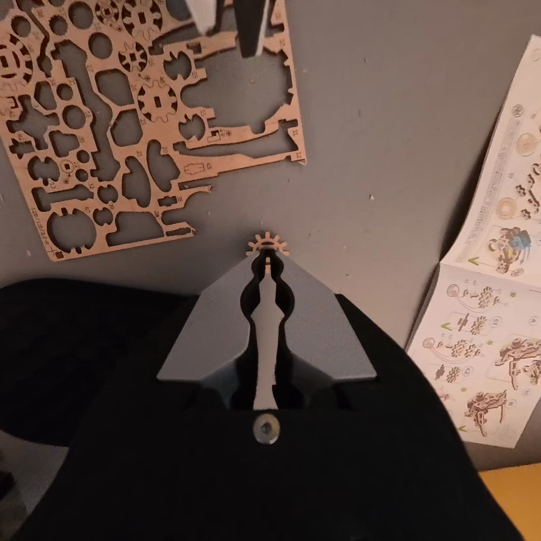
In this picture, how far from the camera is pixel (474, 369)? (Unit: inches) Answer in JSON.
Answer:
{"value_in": 7.7}
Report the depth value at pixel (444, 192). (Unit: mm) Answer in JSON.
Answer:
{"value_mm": 164}
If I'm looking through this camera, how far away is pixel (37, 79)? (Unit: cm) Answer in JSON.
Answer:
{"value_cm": 13.2}
